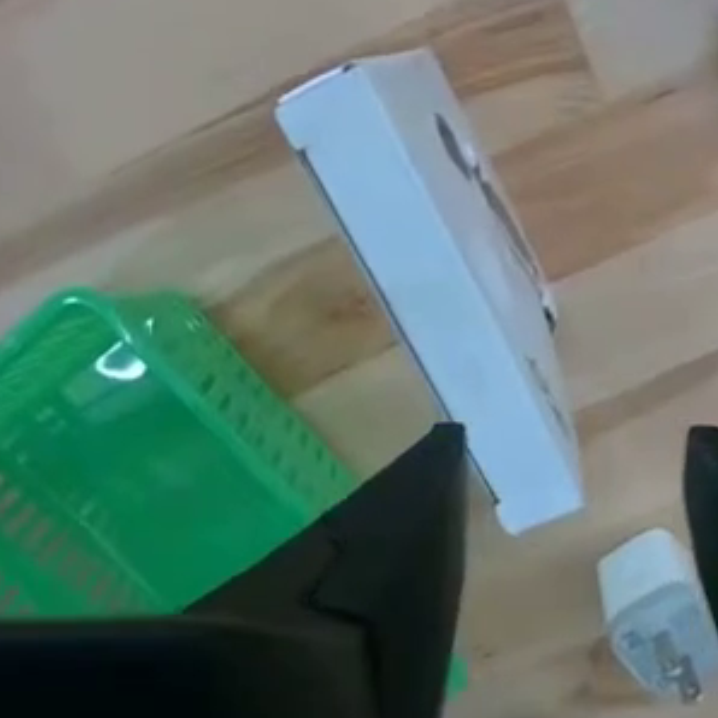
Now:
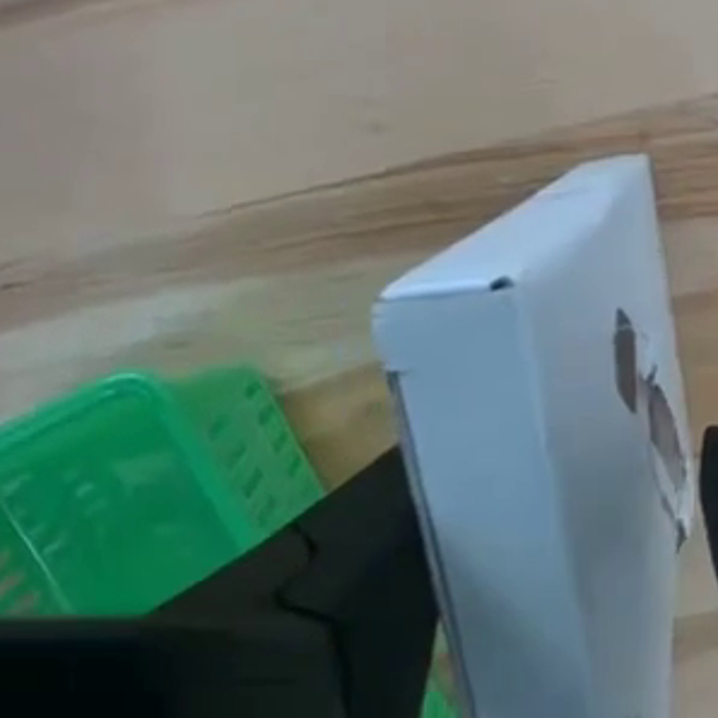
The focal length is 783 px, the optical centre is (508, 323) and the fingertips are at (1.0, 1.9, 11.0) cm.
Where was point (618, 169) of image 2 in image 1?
[412, 52]
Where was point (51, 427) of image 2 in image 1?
[20, 346]
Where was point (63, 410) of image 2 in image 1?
[26, 329]
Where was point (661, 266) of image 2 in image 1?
[466, 122]
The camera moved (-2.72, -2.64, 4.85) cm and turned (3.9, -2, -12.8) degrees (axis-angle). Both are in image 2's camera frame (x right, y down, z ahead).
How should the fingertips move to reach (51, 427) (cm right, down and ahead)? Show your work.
Same point in image 1: (20, 346)
Lens distortion: small
With the camera's turn undone = (20, 346) rotated by (-3.9, 2, 12.8) degrees = (58, 294)
Disparity in y = 294 - 427 = -133 px
Pixels from centre = 294 - 323 = -29 px
Depth = (focal length * move down - pixels from centre * move ahead) / disparity = (783 * (-2.64) - (-29) * 4.85) / (-133) = (-2067.12 - (-140.65)) / (-133) = -1926.47 / (-133) = 14.5 cm
Right of the camera = (x - centre x) * depth / focal length = (51 - 508) * 14.5 / 783 = -8.5 cm
Down from the camera = (y - centre y) * depth / focal length = (427 - 323) * 14.5 / 783 = 1.9 cm
Offset = (right, down, depth) - fingertips = (-8.5, 1.9, 14.5) - (1.0, 1.9, 11.0) = (-9.5, 0.0, 3.5) cm
Between the fingers? no
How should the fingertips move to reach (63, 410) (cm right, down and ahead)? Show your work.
Same point in image 1: (26, 329)
Lens distortion: small
With the camera's turn undone = (26, 329) rotated by (-3.9, 2, 12.8) degrees = (68, 280)
Disparity in y = 280 - 410 = -130 px
Pixels from centre = 280 - 323 = -43 px
Depth = (focal length * move down - pixels from centre * move ahead) / disparity = (783 * (-2.64) - (-43) * 4.85) / (-130) = (-2067.12 - (-208.55)) / (-130) = -1858.57 / (-130) = 14.3 cm
Right of the camera = (x - centre x) * depth / focal length = (63 - 508) * 14.3 / 783 = -8.1 cm
Down from the camera = (y - centre y) * depth / focal length = (410 - 323) * 14.3 / 783 = 1.6 cm
Offset = (right, down, depth) - fingertips = (-8.1, 1.6, 14.3) - (1.0, 1.9, 11.0) = (-9.1, -0.3, 3.3) cm
Between the fingers? no
